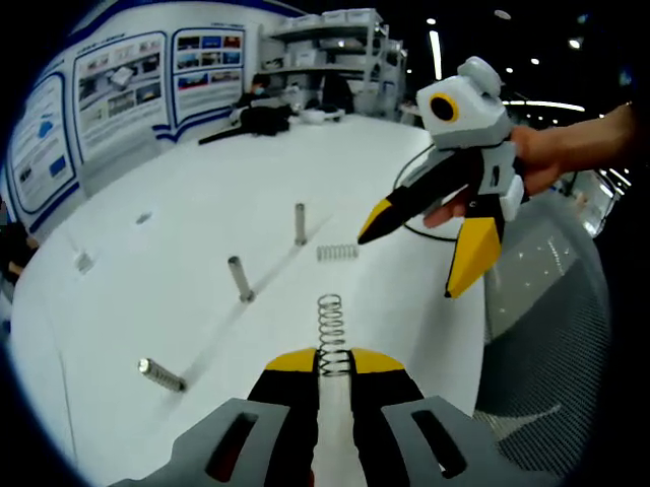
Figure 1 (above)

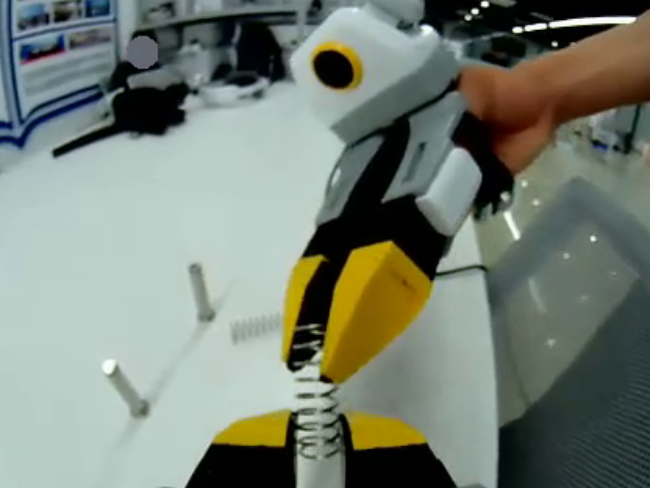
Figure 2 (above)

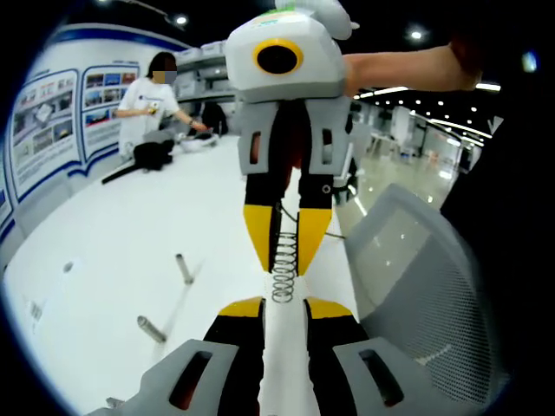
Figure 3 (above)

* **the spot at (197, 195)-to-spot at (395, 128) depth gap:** 384.9 cm
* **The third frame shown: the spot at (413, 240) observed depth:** 23.3 cm
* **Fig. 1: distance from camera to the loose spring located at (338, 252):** 28.0 cm
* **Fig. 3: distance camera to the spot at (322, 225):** 11.1 cm
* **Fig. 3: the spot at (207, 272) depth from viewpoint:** 27.5 cm
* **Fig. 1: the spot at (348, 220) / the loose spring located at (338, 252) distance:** 7.9 cm
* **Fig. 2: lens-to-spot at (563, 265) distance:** 26.5 cm
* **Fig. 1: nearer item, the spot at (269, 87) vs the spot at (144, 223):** the spot at (144, 223)
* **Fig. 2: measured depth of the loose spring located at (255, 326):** 27.4 cm
